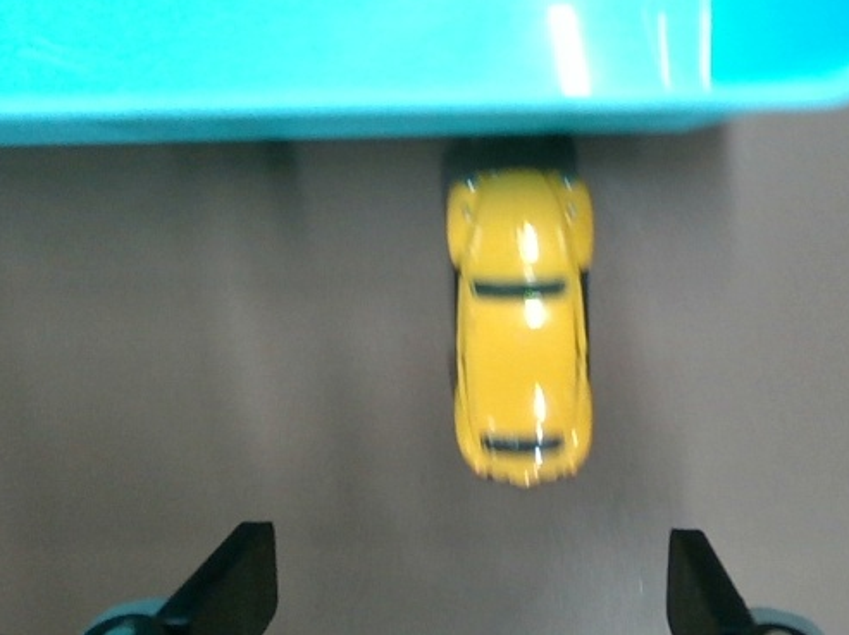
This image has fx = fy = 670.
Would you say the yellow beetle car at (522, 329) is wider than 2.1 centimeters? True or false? True
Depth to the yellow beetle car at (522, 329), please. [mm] Depth: 212 millimeters.
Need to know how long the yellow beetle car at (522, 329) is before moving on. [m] 0.106 meters or so.
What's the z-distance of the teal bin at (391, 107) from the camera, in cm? Looks like 14.1 centimeters.
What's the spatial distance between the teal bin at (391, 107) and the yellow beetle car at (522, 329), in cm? Somewhere around 9.1 centimeters.
